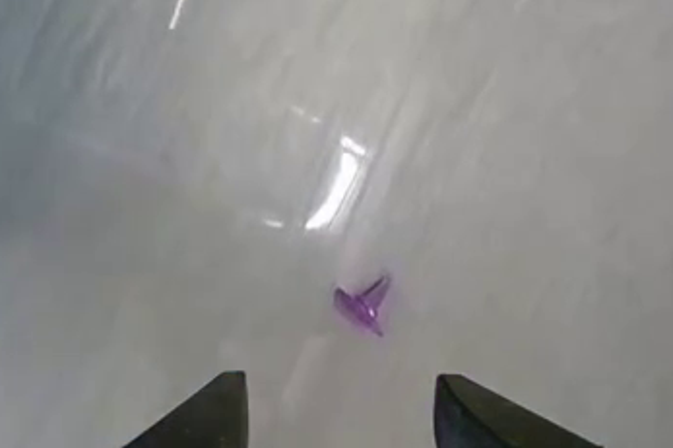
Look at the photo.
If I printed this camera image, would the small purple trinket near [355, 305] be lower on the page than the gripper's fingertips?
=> no
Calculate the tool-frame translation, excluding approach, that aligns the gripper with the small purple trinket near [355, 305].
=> right 1.5 centimetres, down 3.0 centimetres
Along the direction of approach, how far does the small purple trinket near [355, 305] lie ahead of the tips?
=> about 12.4 centimetres
